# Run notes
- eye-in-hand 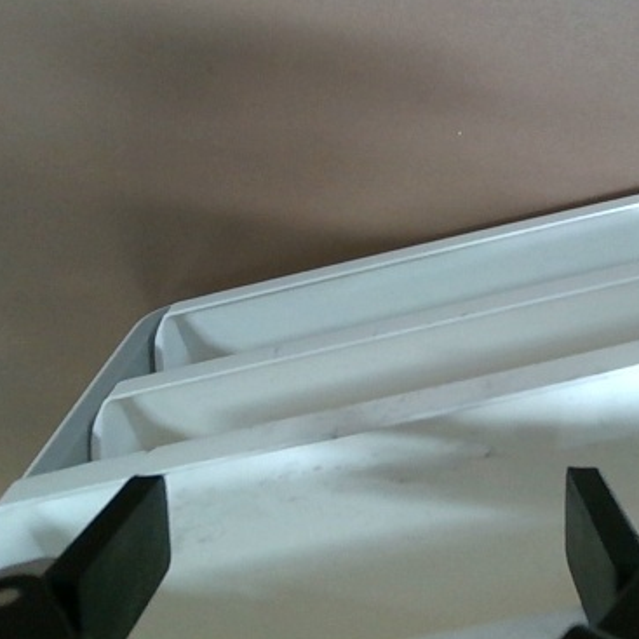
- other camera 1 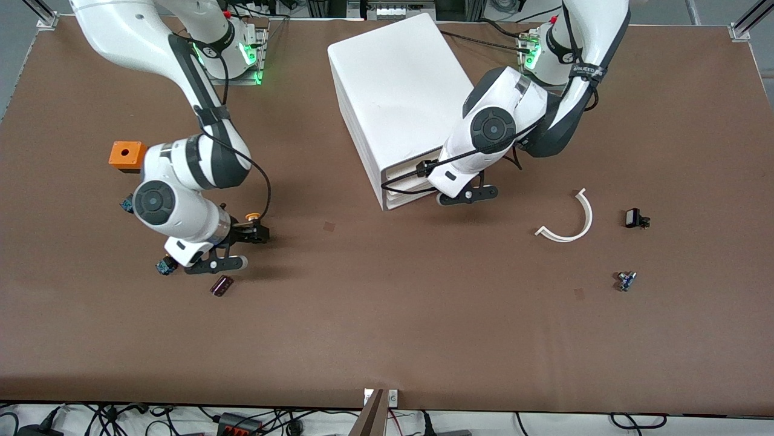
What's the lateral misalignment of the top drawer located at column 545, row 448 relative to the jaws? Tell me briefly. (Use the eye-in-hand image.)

Approximately 4.6 cm to the right.

